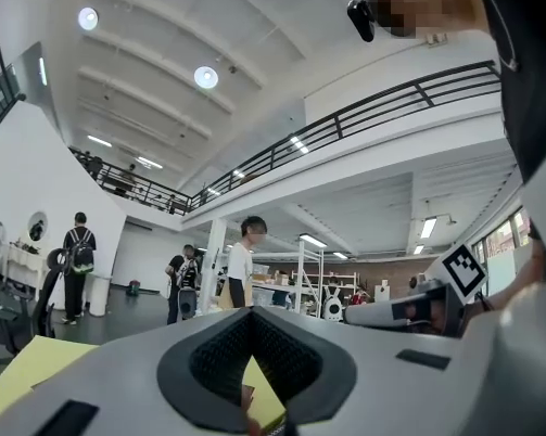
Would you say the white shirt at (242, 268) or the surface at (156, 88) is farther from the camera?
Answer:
surface at (156, 88)
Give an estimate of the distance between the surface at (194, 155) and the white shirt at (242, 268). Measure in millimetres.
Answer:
7070
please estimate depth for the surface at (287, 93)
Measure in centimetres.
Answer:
343.5
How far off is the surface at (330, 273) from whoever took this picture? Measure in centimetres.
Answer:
659.4
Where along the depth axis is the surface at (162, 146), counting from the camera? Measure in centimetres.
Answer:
605.5
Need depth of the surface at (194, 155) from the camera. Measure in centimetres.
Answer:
664.8
